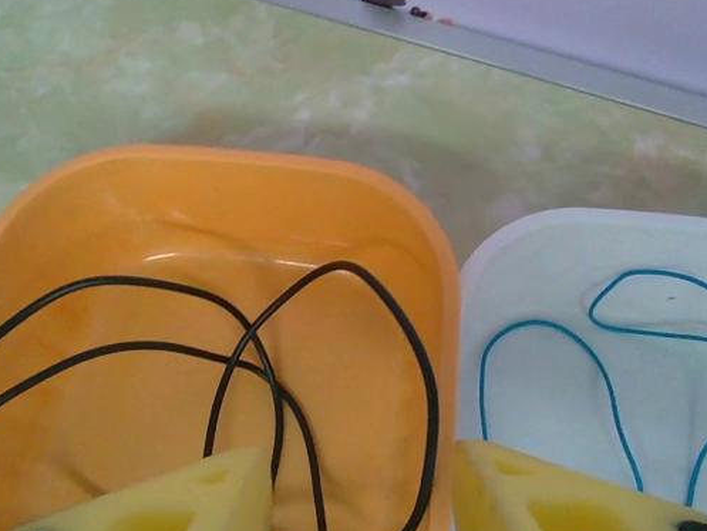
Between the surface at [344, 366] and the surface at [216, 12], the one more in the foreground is the surface at [344, 366].
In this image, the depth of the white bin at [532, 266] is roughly 20.7 cm.
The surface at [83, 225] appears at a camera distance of 21.5 cm.
